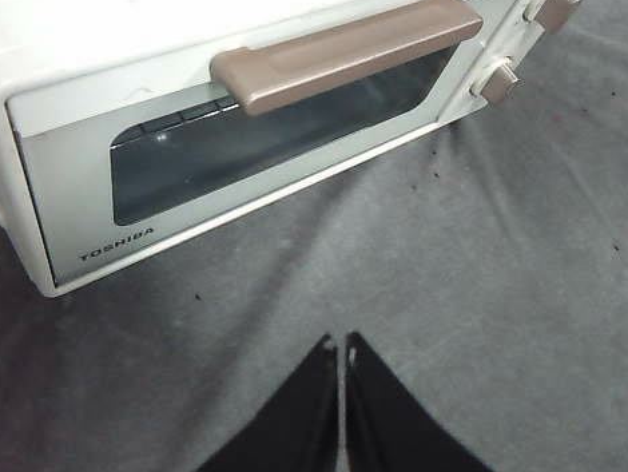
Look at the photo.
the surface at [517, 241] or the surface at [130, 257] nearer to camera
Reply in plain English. The surface at [130, 257], it seems.
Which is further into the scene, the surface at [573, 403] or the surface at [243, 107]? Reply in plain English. My answer is the surface at [573, 403].
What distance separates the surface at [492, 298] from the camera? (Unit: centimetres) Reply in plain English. The camera is 45.0 cm from the surface at [492, 298].
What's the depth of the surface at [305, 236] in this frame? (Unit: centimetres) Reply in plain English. Maybe 43.7 cm.
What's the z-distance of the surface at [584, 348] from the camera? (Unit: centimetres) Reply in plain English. The camera is 44.9 cm from the surface at [584, 348].
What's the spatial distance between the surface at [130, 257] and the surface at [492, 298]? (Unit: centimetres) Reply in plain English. Best guess: 25.8 cm.
